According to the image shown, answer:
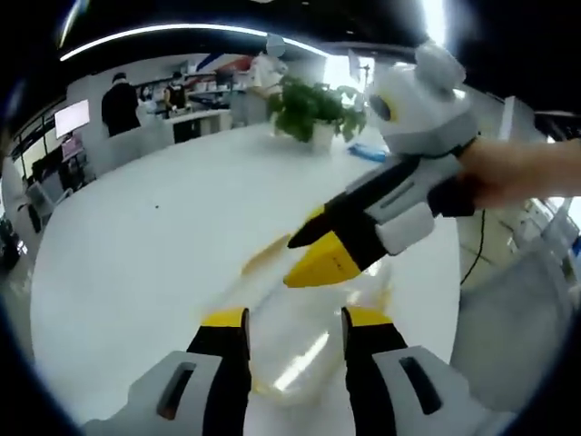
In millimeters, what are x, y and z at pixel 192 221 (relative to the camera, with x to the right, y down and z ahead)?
(-195, 2, 329)

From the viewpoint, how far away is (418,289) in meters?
0.227

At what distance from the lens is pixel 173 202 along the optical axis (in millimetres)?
381

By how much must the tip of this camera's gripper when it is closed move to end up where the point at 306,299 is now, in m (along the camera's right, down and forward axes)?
(0.015, 0.046, 0.096)

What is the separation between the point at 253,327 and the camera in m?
0.186

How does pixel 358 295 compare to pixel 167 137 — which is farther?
pixel 167 137

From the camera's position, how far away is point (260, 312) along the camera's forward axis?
0.661ft

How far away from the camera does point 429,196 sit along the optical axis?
0.087 meters

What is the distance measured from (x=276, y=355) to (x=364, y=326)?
0.424 ft

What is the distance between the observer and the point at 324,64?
3799mm

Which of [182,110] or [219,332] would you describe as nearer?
[219,332]

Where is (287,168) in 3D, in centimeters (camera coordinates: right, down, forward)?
(-2.5, -15.0, 54.9)

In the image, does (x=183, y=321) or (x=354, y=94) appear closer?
(x=183, y=321)

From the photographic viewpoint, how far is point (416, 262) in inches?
10.67

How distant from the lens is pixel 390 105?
0.101 meters

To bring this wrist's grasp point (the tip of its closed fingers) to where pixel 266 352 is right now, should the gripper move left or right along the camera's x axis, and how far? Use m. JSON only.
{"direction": "left", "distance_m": 0.028}

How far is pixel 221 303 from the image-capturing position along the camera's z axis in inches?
8.06

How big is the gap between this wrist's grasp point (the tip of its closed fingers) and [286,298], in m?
0.106

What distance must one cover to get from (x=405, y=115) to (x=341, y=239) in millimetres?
88

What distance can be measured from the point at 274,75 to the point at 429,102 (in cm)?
158.5

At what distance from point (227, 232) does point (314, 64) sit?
18.014 feet

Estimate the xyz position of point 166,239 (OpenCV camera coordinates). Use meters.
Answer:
(-0.228, 0.034, 0.284)

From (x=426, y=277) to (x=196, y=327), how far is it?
32.8cm

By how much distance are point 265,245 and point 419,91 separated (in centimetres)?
27.1

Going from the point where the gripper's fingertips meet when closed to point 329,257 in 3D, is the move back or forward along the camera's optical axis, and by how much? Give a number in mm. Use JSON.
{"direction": "back", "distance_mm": 21}

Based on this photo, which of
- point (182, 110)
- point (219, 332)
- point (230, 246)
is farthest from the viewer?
point (182, 110)

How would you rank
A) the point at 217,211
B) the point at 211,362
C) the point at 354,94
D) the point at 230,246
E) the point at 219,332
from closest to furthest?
the point at 211,362, the point at 219,332, the point at 230,246, the point at 217,211, the point at 354,94
